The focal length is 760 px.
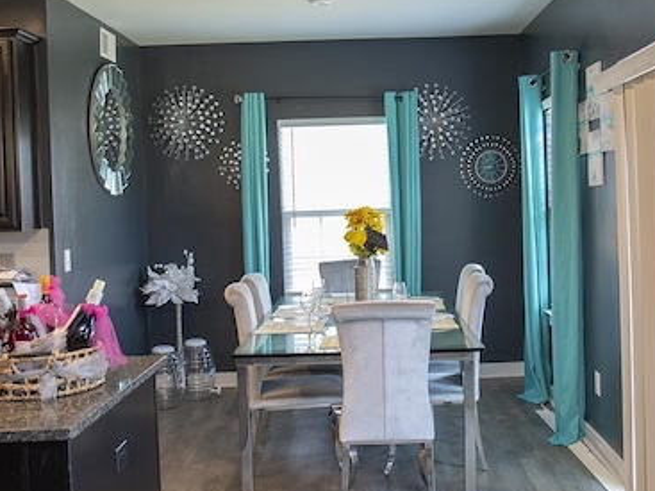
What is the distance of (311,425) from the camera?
4.96 metres

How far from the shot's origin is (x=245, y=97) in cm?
587

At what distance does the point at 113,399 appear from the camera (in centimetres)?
225

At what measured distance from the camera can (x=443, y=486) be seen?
149 inches

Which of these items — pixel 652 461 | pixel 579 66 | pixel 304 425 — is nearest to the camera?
pixel 652 461

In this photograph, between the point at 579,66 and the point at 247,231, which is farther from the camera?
the point at 247,231

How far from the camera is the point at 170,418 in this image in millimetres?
5300

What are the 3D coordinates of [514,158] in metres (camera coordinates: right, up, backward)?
(1.49, 0.69, -5.91)

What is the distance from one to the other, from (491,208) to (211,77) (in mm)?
2443

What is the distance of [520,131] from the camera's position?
5.79 metres

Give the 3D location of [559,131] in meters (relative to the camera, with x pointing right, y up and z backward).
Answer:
(1.32, 0.65, -4.22)

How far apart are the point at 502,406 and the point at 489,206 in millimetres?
1617

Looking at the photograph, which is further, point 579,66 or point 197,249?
point 197,249

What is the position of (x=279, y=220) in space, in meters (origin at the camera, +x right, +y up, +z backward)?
(-0.37, 0.20, -6.05)

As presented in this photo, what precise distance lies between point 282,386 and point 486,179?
2.77 m

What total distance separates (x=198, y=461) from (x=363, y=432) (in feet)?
4.66

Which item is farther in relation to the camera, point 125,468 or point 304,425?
point 304,425

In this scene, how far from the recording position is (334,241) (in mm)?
6074

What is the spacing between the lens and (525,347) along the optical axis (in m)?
5.36

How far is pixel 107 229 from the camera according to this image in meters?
5.31

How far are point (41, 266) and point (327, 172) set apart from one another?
233 cm

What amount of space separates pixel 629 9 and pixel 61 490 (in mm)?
3009

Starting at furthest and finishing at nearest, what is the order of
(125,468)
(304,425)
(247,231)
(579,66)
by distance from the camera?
(247,231) → (304,425) → (579,66) → (125,468)
